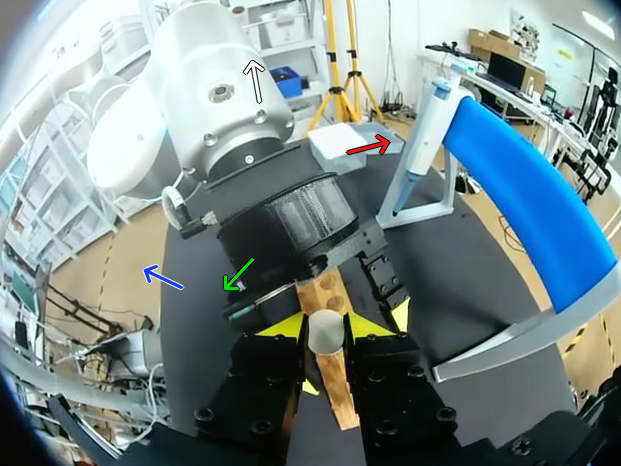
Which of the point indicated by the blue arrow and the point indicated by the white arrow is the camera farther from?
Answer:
point indicated by the blue arrow
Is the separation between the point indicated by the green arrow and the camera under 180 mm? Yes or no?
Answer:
No.
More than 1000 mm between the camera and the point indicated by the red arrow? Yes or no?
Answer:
No.
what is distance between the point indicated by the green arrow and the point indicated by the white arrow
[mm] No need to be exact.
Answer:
362
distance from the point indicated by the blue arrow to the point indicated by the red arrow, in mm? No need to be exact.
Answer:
1875
